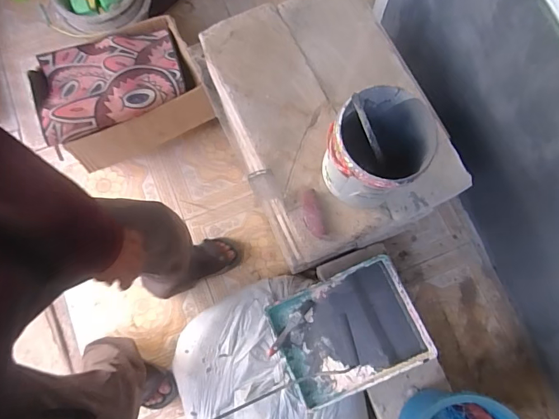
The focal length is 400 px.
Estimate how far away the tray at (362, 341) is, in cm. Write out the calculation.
Edge pixels: (288, 370), (416, 310)
Real size ≈ 36.7 cm
Size in the image = √((416 − 288)² + (370 − 310)²) = 141 px
Distance = focal length × real size / size in the image = 400 × 36.7 / 141 = 104.1 cm
